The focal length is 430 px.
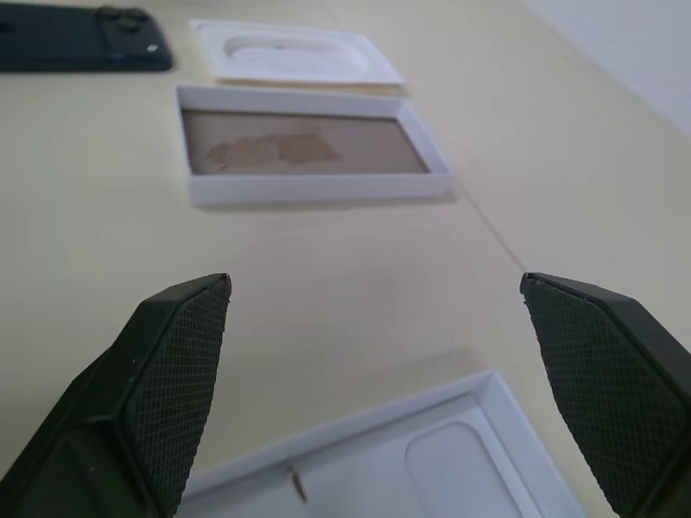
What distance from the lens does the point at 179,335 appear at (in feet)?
0.23

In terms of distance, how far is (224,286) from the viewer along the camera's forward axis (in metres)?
0.10

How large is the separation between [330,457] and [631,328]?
13.0 centimetres

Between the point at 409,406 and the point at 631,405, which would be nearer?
the point at 631,405

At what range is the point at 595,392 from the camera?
74 mm

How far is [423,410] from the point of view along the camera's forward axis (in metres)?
0.19

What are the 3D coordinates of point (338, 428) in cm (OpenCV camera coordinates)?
(0.0, 6.8, 17.0)

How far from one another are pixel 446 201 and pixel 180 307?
0.803ft

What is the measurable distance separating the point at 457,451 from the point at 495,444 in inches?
0.79

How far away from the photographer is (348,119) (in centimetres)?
33.3

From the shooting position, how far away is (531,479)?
0.18 m

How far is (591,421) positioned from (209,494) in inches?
5.09

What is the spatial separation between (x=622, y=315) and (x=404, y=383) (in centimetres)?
13.6

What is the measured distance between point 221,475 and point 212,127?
21.9cm

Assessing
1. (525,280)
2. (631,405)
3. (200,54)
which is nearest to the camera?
(631,405)

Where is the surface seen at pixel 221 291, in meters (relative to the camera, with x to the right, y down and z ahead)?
(-0.027, 0.008, 0.098)

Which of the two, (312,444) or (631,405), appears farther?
(312,444)

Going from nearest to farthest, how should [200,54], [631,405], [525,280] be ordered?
[631,405]
[525,280]
[200,54]

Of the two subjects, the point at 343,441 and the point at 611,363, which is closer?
the point at 611,363

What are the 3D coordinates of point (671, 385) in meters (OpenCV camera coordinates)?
(0.046, 0.018, 0.059)

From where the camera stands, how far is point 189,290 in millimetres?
83

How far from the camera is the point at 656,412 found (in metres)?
0.06

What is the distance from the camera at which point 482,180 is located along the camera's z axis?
1.036 ft
